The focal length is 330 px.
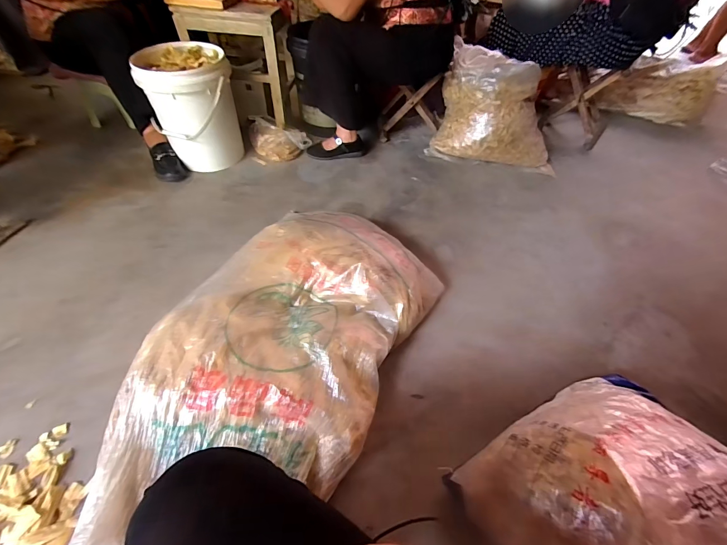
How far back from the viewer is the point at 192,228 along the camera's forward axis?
1122mm

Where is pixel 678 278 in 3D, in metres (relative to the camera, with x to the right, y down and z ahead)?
(0.965, 0.018, 1.019)

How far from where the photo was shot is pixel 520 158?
1329mm

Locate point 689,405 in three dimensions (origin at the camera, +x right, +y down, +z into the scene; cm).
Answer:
(77.8, 31.8, 79.2)

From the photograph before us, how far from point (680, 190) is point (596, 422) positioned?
1.266 m

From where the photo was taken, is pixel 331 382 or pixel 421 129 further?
pixel 421 129

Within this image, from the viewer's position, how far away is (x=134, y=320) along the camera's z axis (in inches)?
34.64

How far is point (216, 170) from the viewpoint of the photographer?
130.7cm

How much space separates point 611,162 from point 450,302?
3.641 feet

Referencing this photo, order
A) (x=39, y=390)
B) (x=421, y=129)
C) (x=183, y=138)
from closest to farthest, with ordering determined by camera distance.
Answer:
(x=39, y=390)
(x=183, y=138)
(x=421, y=129)

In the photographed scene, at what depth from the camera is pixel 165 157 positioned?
50.74 inches

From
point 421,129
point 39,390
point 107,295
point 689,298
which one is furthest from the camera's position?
point 421,129

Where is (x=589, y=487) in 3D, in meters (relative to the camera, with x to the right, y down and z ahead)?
(0.327, 0.311, 0.481)

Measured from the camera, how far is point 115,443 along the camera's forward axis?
60.1 centimetres

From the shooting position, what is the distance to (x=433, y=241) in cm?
111.8

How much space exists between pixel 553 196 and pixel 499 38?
2.533ft

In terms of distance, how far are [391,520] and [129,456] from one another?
0.488 meters

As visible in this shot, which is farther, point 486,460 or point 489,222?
point 489,222

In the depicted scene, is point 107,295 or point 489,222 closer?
point 107,295

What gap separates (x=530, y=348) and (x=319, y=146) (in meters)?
1.092

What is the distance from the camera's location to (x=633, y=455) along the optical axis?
47.6 cm

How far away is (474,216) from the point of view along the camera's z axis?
1.215 meters

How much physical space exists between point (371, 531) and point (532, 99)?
1.505 metres
